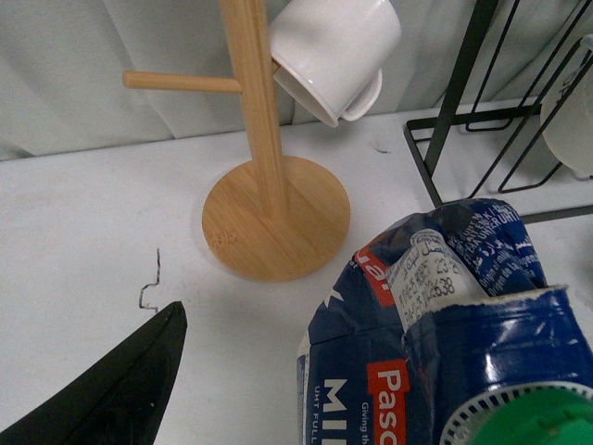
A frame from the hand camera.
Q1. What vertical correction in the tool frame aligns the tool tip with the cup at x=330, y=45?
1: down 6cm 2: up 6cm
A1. 2

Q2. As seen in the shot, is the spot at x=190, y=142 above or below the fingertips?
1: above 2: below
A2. 1

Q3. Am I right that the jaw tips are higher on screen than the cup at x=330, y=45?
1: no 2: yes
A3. 1

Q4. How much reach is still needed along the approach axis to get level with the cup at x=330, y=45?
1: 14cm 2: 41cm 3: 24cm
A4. 1

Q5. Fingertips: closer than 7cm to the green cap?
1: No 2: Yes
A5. 2

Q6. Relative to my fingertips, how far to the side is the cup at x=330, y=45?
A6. right 1cm

